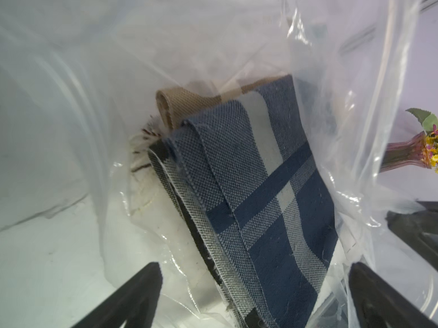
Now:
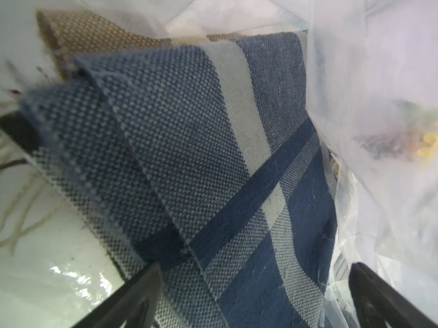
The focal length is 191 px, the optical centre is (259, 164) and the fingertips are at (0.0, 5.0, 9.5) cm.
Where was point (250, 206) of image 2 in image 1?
[269, 195]
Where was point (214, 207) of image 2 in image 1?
[246, 193]
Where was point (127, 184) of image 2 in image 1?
[205, 177]
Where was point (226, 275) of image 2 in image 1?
[253, 236]
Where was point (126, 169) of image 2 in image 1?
[204, 169]
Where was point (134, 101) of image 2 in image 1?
[210, 136]
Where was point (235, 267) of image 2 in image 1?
[258, 232]
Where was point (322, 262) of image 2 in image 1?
[326, 245]
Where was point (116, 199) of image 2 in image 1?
[200, 184]
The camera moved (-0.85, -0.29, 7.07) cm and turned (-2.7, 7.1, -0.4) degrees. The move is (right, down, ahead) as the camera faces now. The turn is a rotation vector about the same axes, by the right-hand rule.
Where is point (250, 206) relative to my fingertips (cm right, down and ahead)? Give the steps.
Same point in image 1: (269, 195)
Lens distortion: small, but non-square pixels can throw off triangulation
Estimated depth ~ 13.8 cm
Right of the camera ~ -0.6 cm
Down from the camera ~ 2.8 cm
From the fingertips = (right, down, depth) - fingertips = (-0.6, 2.8, 13.8) - (0.0, 5.0, 9.5) = (-0.6, -2.2, 4.3) cm
Between the fingers? no
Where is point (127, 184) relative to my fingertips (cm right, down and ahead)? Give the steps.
Same point in image 1: (205, 177)
Lens distortion: small
With the camera's turn undone = (205, 177) rotated by (2.7, -7.1, 0.4) degrees = (178, 168)
Shift in x = 178 - 127 = 51 px
Pixels from centre = 178 - 259 = -81 px
Depth = (focal length * move right - pixels from centre * move ahead) / shift = (191 * (-0.85) - (-81) * 7.07) / 51 = (-162.35 - (-572.67)) / 51 = 410.32 / 51 = 8.0 cm
Right of the camera = (x - centre x) * depth / focal length = (127 - 259) * 8.0 / 191 = -5.5 cm
Down from the camera = (y - centre y) * depth / focal length = (184 - 164) * 8.0 / 191 = 0.8 cm
From the fingertips = (right, down, depth) - fingertips = (-5.5, 0.8, 8.0) - (0.0, 5.0, 9.5) = (-5.5, -4.2, -1.5) cm
Between the fingers? no
